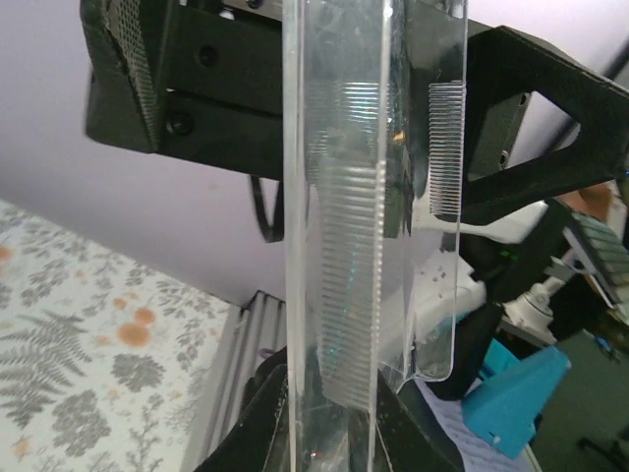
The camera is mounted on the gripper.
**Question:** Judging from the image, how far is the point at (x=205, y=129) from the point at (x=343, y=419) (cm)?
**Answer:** 10.4 centimeters

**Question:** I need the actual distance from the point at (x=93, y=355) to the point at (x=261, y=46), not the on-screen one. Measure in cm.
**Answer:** 48.2 centimeters

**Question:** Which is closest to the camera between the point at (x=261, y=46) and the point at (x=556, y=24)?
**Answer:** The point at (x=261, y=46)

